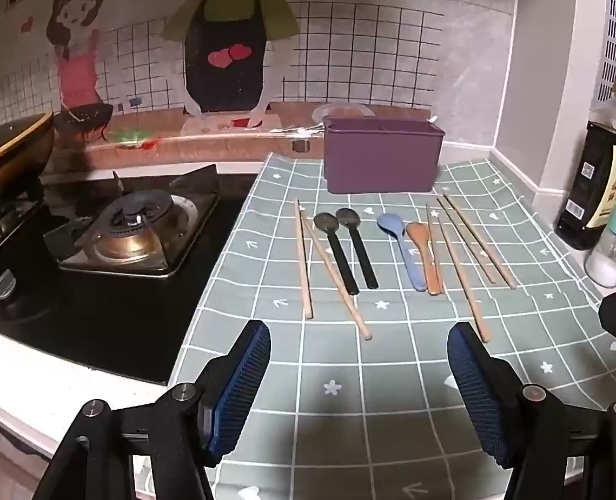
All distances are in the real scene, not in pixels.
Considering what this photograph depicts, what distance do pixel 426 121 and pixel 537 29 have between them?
0.287m

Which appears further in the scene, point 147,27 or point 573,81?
point 147,27

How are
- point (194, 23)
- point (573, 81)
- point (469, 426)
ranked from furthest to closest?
point (194, 23) → point (573, 81) → point (469, 426)

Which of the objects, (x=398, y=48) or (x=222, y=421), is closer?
(x=222, y=421)

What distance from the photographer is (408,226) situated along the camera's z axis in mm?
447

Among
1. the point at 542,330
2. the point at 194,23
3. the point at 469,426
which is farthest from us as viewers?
the point at 194,23

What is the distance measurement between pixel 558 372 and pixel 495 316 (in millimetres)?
95

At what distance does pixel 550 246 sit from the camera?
15.11 inches

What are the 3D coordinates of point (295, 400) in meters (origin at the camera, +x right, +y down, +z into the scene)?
(-0.013, 0.121, 0.249)

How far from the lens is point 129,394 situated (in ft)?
0.809

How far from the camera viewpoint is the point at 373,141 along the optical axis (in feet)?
1.555

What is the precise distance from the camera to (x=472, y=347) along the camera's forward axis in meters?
0.092

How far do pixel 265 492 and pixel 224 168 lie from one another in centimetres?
56.0

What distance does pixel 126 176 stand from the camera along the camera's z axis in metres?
0.628

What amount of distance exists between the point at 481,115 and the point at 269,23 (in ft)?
1.462

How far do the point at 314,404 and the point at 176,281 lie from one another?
215 mm

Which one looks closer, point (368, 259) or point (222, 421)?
point (222, 421)

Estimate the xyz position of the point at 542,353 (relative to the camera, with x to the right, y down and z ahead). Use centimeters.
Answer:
(22.4, 10.5, 25.4)

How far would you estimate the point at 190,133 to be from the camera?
24.93 inches

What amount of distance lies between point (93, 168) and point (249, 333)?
79.7cm

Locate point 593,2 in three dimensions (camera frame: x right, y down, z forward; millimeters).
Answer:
(388, -358, 234)

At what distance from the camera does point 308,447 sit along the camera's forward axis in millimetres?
211

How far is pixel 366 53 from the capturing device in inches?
20.28
